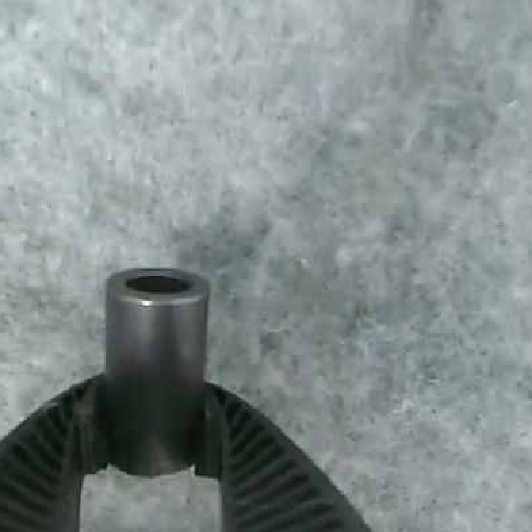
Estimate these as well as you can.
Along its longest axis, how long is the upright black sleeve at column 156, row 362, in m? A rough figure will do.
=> Lengthwise, the upright black sleeve at column 156, row 362 comes in at around 0.04 meters.
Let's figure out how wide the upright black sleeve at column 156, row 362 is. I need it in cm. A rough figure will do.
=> The upright black sleeve at column 156, row 362 is approximately 2 centimeters in width.
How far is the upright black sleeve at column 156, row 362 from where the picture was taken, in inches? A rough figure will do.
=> The distance from the camera to the upright black sleeve at column 156, row 362 is 4 inches.
